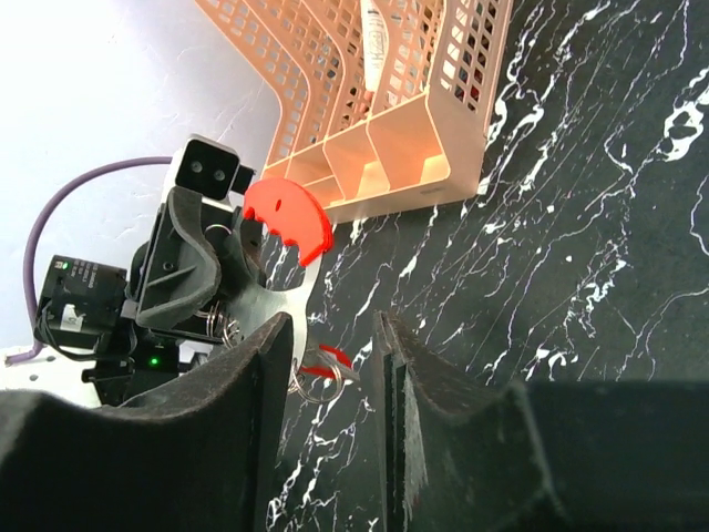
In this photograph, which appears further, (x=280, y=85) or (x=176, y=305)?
(x=280, y=85)

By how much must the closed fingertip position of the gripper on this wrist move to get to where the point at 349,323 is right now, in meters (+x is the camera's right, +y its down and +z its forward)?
(0.001, 0.045, 0.358)

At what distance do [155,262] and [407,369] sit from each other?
0.23 meters

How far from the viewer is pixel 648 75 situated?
325 mm

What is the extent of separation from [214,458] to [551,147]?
380mm

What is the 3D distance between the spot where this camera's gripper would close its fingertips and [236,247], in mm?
160

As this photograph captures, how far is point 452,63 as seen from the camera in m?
0.41

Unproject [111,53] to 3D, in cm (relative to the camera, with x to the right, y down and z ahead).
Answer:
(-34.6, -30.6, 61.1)

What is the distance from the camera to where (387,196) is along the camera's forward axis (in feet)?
1.54

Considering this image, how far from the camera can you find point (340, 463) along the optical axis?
44.2 centimetres

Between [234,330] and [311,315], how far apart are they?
328 mm

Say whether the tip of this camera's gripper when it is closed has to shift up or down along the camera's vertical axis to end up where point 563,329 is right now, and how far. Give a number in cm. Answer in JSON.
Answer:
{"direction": "down", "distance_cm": 2.6}

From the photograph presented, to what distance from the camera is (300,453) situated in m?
0.50

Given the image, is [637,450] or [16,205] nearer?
[637,450]

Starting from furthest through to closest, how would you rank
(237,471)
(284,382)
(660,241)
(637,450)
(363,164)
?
1. (363,164)
2. (660,241)
3. (284,382)
4. (237,471)
5. (637,450)

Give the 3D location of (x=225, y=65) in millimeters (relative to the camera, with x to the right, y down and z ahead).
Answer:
(-205, -322, 682)

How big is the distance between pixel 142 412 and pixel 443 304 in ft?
1.19

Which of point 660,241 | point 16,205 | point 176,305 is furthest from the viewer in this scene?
point 16,205

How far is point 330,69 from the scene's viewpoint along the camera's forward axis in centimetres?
61.4

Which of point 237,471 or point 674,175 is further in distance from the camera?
point 674,175

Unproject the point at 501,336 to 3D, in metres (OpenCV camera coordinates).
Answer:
(0.117, 0.053, 0.348)

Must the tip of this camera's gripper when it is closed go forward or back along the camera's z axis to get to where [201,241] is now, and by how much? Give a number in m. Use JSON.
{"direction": "forward", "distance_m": 0.108}

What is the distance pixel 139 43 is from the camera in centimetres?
62.1

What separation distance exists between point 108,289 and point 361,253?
11.24 inches

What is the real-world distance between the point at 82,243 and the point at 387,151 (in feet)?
1.70

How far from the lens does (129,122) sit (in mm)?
649

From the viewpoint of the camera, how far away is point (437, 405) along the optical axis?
0.07 meters
